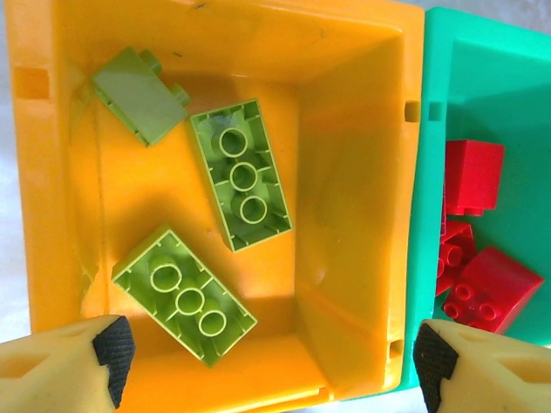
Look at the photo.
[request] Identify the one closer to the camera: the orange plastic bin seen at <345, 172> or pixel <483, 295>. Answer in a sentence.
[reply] Looking at the orange plastic bin seen at <345, 172> and pixel <483, 295>, the camera sits closer to the orange plastic bin seen at <345, 172>.
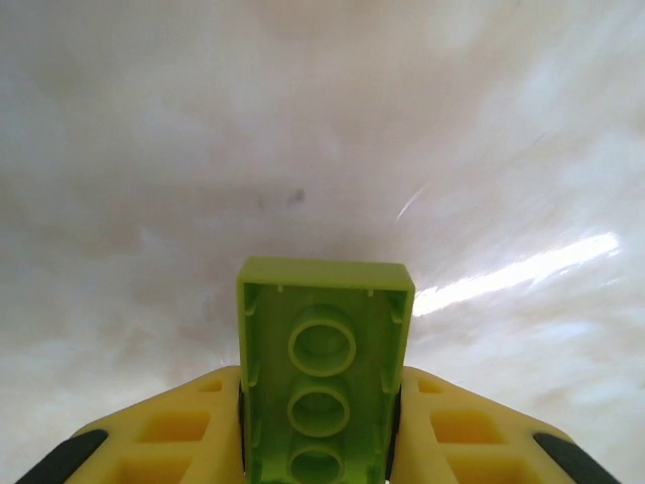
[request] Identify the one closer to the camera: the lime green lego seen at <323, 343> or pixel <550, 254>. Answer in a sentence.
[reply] Looking at the lime green lego seen at <323, 343> and pixel <550, 254>, the camera sits closer to the lime green lego seen at <323, 343>.
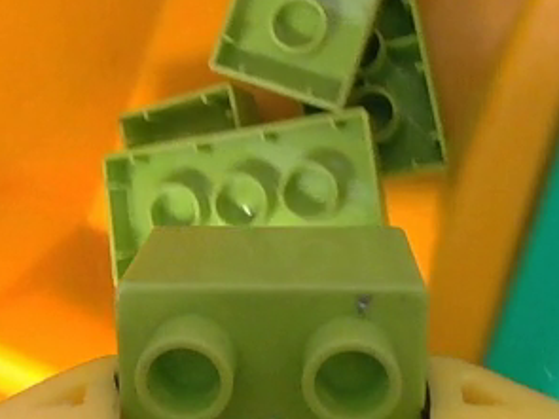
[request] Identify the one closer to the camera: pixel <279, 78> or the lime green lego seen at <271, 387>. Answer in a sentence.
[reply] Looking at pixel <279, 78> and the lime green lego seen at <271, 387>, the camera sits closer to the lime green lego seen at <271, 387>.
